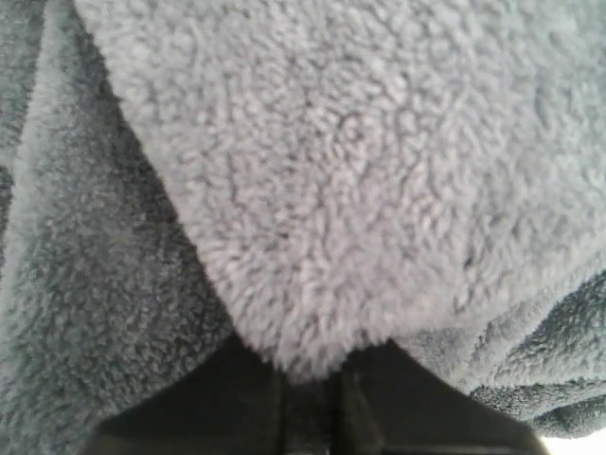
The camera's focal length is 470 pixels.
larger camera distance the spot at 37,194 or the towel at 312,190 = The spot at 37,194.
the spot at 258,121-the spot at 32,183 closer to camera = The spot at 258,121.
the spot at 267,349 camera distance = 8.0 cm.
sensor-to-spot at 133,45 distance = 8.2 cm.
